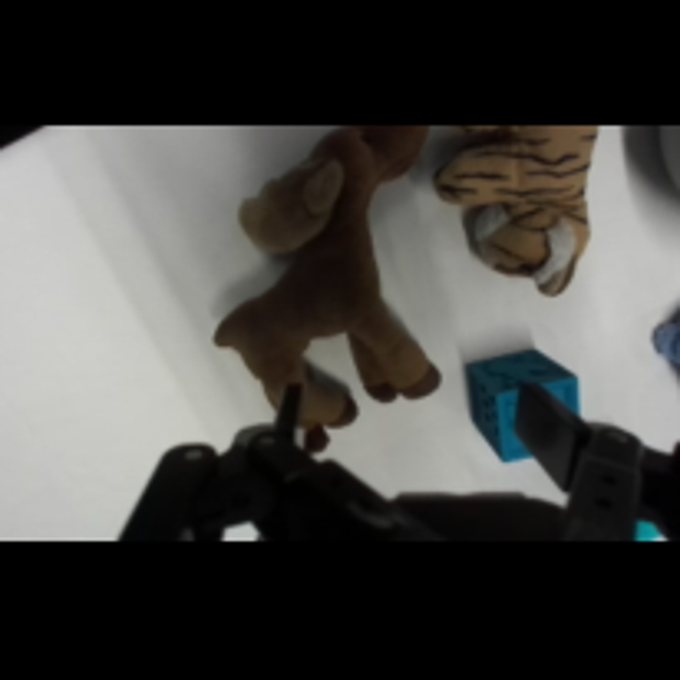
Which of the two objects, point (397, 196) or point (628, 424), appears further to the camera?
point (628, 424)

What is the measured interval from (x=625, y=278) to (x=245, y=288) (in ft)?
0.91

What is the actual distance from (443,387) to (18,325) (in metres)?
0.32

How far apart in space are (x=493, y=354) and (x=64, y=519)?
1.235 feet

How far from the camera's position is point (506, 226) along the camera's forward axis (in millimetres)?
250

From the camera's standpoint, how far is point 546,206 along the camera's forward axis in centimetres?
23.8

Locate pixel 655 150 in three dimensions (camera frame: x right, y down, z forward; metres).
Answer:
(0.212, -0.128, 0.267)

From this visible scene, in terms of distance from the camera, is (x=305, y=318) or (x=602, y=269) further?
(x=602, y=269)

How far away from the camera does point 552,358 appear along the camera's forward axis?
0.31m

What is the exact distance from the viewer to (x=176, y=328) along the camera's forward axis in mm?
290

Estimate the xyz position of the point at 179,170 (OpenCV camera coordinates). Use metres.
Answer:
(-0.104, -0.111, 0.259)

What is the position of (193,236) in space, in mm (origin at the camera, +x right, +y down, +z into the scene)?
(-100, -71, 271)

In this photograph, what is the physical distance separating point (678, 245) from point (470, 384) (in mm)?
178

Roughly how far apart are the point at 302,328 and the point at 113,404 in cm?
17.2

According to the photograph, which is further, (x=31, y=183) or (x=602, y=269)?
(x=602, y=269)

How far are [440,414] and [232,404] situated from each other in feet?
0.54

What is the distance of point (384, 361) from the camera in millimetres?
253

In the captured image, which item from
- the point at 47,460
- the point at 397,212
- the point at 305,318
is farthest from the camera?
the point at 47,460

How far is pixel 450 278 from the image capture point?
0.29m

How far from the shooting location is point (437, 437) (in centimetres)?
32.8

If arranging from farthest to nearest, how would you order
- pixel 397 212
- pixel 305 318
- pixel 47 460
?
pixel 47 460 > pixel 397 212 > pixel 305 318

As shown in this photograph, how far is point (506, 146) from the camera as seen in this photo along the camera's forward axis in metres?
0.21

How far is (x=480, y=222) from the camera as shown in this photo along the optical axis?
263 millimetres
